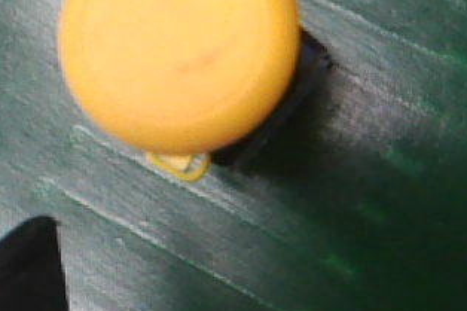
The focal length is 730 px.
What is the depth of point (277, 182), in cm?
18.1
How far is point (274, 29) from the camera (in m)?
0.108
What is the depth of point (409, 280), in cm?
17.6
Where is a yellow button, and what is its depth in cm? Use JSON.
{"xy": [180, 37], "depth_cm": 10.8}
